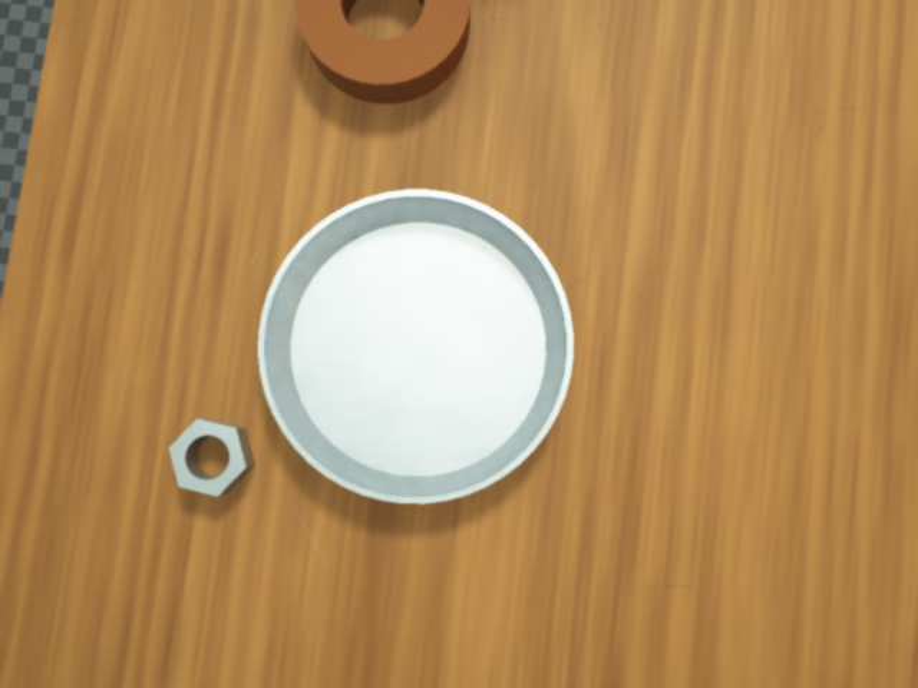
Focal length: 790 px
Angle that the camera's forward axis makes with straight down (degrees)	5
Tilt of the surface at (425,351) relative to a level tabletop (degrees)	0
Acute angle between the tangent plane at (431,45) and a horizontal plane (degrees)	0
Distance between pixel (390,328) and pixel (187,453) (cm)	9
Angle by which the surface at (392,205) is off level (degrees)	71
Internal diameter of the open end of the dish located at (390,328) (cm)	11
